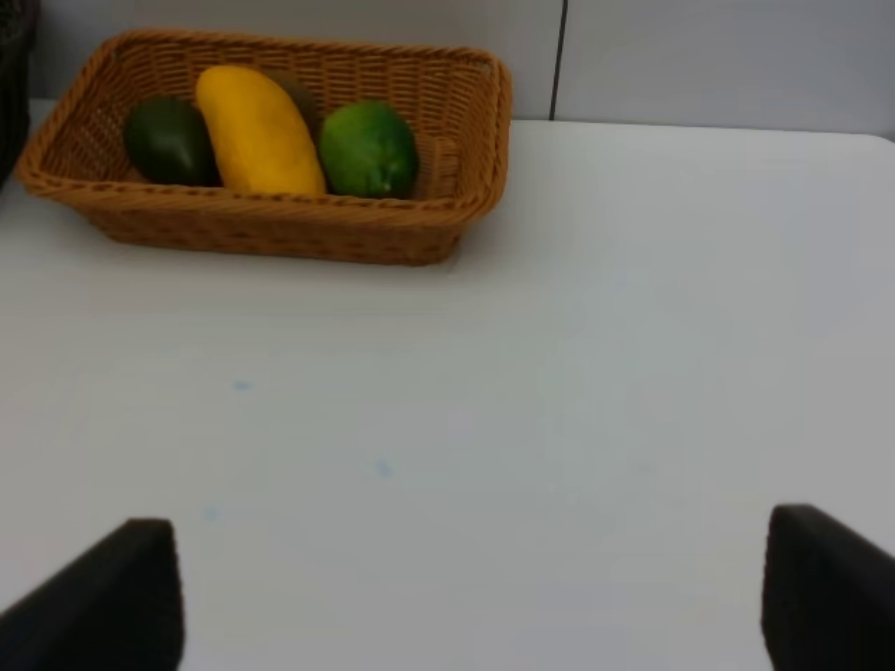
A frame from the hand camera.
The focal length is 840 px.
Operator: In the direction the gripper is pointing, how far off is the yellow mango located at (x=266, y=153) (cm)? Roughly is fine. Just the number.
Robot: 42
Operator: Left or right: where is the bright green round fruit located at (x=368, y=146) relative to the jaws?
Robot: left
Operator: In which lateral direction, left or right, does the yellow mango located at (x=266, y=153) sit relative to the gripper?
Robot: left
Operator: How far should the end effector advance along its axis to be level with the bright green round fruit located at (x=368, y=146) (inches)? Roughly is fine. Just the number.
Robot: 17
